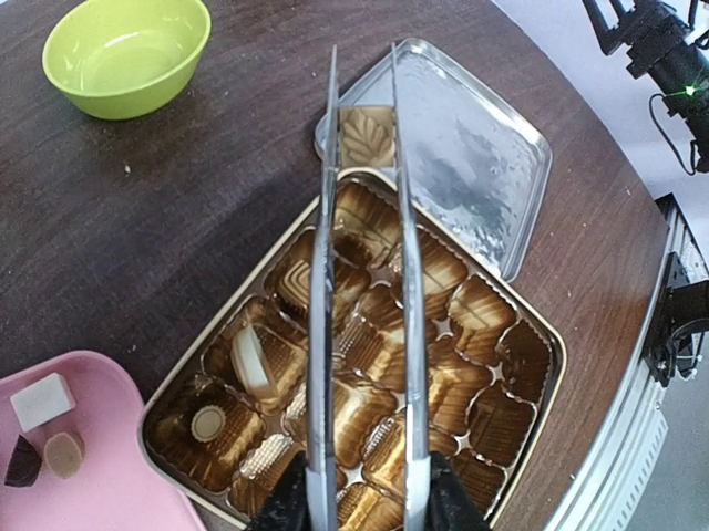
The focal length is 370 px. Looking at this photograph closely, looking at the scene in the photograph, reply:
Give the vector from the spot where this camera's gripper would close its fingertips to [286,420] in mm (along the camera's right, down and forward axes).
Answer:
(-42, 24, 91)

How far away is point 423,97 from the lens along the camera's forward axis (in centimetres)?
29.8

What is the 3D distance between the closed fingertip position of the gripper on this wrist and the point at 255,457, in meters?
0.107

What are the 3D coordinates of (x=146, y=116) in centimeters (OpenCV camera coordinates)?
(-15.0, -11.0, 21.2)

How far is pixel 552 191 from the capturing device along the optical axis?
331mm

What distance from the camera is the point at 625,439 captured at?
29.2 centimetres

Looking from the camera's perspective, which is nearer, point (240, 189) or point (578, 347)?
point (240, 189)

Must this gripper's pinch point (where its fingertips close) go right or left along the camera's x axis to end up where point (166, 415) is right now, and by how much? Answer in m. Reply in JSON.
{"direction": "left", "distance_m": 0.088}

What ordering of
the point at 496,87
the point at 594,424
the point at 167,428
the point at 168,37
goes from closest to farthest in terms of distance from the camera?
1. the point at 167,428
2. the point at 168,37
3. the point at 594,424
4. the point at 496,87

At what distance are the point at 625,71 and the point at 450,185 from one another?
1.234 ft

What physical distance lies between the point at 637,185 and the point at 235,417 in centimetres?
55.1

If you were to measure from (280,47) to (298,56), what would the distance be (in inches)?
0.72

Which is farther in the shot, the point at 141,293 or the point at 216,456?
the point at 141,293

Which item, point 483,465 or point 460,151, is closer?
point 483,465

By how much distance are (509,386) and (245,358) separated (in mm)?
151

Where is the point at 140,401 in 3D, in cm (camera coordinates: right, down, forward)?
(-11.5, 6.4, 16.1)

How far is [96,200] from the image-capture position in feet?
0.618

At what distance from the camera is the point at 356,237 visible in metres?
0.201

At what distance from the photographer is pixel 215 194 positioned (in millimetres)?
217

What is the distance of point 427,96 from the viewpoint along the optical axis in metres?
0.300

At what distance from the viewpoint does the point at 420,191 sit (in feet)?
0.881

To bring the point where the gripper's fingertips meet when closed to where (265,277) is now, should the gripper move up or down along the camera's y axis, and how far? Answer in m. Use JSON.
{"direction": "up", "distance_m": 0.052}

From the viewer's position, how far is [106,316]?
0.177 meters

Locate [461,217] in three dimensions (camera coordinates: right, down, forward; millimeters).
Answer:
(75, -45, 276)

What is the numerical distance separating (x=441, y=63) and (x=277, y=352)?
0.304 m

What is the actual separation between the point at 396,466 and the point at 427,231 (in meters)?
0.128

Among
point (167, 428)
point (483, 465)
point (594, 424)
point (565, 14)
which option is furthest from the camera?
point (565, 14)
